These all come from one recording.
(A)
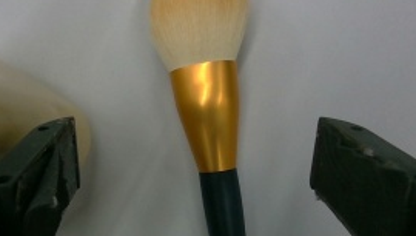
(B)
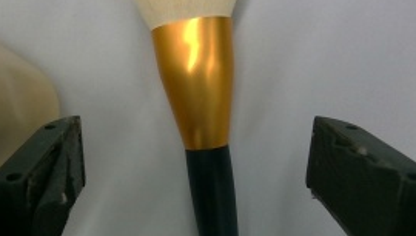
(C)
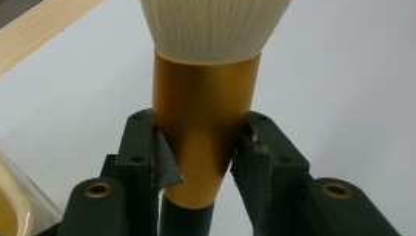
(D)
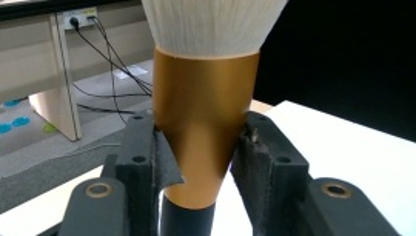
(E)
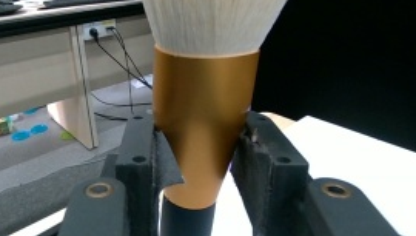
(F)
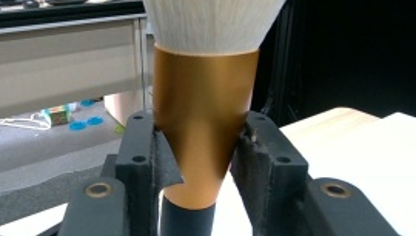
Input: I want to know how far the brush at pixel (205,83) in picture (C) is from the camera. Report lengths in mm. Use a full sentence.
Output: The distance from the camera to the brush at pixel (205,83) in picture (C) is 76 millimeters.
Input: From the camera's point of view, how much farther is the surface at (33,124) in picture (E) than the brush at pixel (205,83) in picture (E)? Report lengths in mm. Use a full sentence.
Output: Relative to the camera, the surface at (33,124) in picture (E) is deeper than the brush at pixel (205,83) in picture (E) by 1900 millimeters.
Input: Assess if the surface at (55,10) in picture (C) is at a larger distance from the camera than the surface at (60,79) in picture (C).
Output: yes
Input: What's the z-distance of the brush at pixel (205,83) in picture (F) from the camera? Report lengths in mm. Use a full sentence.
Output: The brush at pixel (205,83) in picture (F) has a depth from the camera of 87 millimeters.
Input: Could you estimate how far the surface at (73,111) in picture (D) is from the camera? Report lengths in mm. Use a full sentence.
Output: The image puts the surface at (73,111) in picture (D) at a depth of 1657 millimeters.
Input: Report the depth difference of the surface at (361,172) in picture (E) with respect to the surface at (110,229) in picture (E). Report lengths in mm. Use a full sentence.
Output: The front-to-back separation from the surface at (110,229) in picture (E) back to the surface at (361,172) in picture (E) is 457 millimeters.
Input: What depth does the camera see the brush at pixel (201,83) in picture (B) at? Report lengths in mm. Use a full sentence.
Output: In camera coordinates, the brush at pixel (201,83) in picture (B) has a depth of 118 millimeters.
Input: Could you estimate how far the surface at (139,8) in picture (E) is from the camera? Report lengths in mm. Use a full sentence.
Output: The camera sees the surface at (139,8) in picture (E) at a depth of 1167 millimeters.
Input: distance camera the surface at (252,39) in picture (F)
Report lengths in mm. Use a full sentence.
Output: The estimated depth of the surface at (252,39) in picture (F) from the camera is 87 millimeters.
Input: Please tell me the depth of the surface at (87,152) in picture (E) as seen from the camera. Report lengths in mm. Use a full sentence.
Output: The image puts the surface at (87,152) in picture (E) at a depth of 1741 millimeters.
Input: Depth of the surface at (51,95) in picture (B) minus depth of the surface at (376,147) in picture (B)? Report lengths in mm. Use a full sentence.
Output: The camera's distance to the surface at (51,95) in picture (B) is greater than its distance to the surface at (376,147) in picture (B) by 47 millimeters.
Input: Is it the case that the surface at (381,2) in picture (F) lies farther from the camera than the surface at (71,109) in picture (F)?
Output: no
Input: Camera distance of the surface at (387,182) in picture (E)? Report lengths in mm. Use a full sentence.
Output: Measured from the camera, the surface at (387,182) in picture (E) is 494 millimeters away.
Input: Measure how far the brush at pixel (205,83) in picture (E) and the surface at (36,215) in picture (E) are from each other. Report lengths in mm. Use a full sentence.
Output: The distance separating the brush at pixel (205,83) in picture (E) and the surface at (36,215) in picture (E) is roughly 1463 millimeters.
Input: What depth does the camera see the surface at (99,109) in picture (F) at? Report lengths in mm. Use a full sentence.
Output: Measured from the camera, the surface at (99,109) in picture (F) is 2201 millimeters away.
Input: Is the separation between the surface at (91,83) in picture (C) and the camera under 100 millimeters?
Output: no
